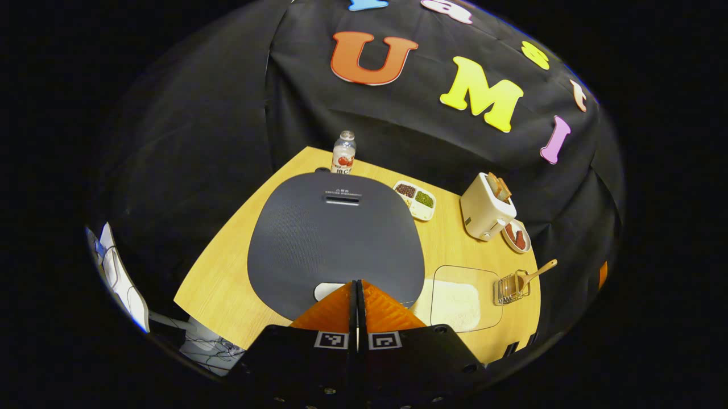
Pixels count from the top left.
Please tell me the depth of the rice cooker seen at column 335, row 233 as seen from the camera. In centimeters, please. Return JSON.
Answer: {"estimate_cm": 19.1}
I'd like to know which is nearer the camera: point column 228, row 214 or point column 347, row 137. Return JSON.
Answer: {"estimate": "point column 347, row 137"}
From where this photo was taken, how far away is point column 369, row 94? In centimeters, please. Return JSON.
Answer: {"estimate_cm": 55.9}
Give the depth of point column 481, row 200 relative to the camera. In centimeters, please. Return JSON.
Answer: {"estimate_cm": 47.7}
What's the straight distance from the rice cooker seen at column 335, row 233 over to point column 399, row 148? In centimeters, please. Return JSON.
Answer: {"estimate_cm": 61.8}
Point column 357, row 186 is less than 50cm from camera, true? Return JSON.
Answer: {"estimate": true}
